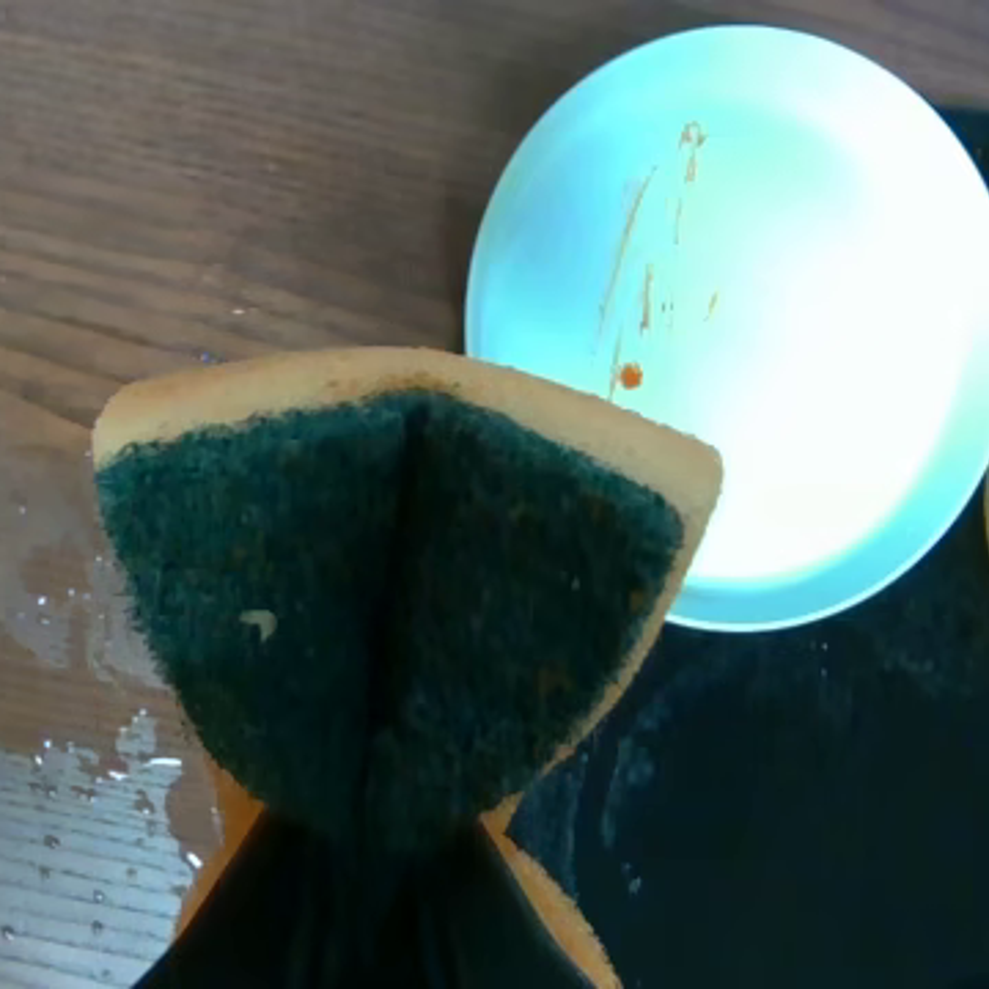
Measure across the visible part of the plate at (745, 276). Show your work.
Actual size ≈ 18.7 cm
Opposite edges: (588, 80), (934, 539)
Size in pixels = √((934 - 588)² + (539 - 80)²) = 575 px
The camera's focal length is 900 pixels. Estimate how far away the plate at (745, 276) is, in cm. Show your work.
Depth = focal length · actual size / size in pixels = 900 · 18.7 / 575 = 29.3 cm
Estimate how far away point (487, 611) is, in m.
0.067
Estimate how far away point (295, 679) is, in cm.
7.0
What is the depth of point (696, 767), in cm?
29.5
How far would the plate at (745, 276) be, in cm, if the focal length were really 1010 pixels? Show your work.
Depth = focal length · actual size / size in pixels = 1010 · 18.7 / 575 = 32.8 cm
